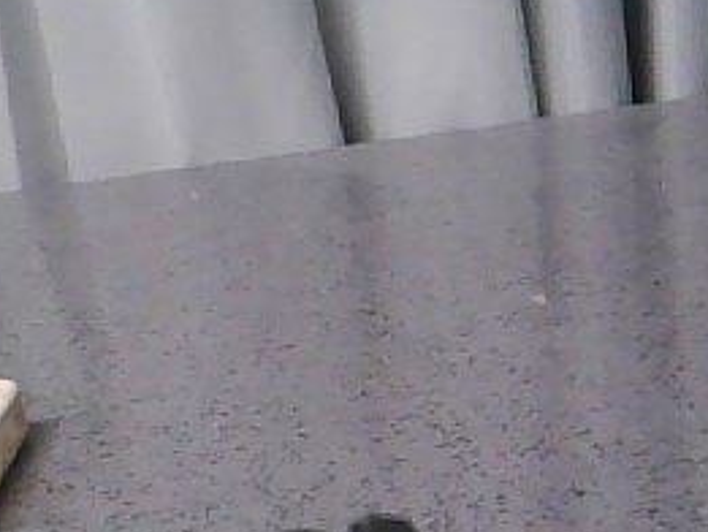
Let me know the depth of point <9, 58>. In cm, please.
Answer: 75.1 cm.
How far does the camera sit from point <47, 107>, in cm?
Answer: 76.4 cm.
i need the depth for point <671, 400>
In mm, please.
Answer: 388 mm.
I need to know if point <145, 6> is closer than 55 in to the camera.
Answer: Yes.
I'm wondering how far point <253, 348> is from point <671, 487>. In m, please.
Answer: 0.179 m.
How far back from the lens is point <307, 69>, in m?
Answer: 0.735 m.
